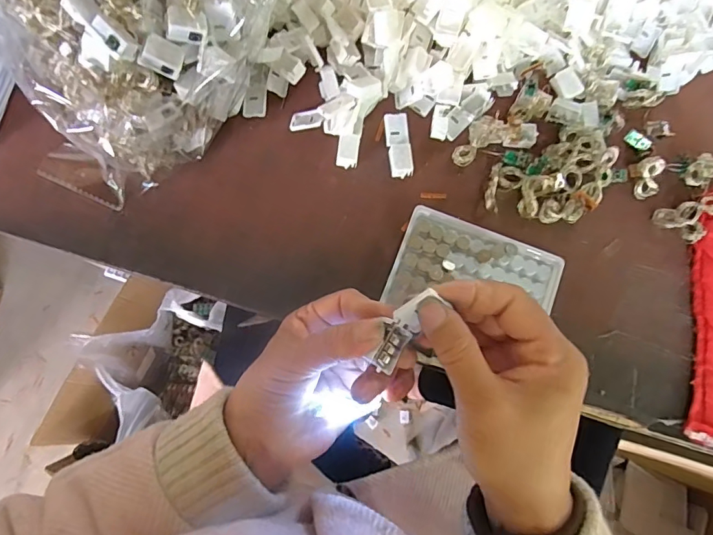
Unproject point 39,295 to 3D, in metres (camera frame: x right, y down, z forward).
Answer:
(-0.739, 0.066, 1.085)

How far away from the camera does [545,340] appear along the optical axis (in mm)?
227

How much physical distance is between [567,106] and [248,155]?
28.1cm

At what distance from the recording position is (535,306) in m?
0.23

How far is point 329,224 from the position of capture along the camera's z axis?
1.278 ft

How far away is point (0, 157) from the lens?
0.39 metres

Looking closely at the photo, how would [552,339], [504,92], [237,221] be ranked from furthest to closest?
[504,92] → [237,221] → [552,339]

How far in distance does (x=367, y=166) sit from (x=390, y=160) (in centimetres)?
2.0

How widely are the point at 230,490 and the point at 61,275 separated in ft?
3.39

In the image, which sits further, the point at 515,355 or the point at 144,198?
the point at 144,198

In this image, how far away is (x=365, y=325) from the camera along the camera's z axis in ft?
0.80

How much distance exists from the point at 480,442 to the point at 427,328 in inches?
2.37

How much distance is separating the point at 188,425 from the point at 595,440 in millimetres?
447

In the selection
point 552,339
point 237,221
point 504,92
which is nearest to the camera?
point 552,339

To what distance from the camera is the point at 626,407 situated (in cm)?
36.4

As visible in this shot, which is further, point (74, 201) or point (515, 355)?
point (74, 201)

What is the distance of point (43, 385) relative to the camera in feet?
3.41

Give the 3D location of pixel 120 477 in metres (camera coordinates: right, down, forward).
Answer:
(-0.140, 0.125, 0.276)

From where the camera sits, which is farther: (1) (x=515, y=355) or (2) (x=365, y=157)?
(2) (x=365, y=157)

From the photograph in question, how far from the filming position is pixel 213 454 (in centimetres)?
26.4

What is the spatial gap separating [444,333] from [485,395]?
1.38 inches

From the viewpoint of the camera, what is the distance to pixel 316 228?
388mm

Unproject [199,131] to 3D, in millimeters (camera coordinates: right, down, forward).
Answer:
(-123, -106, 364)
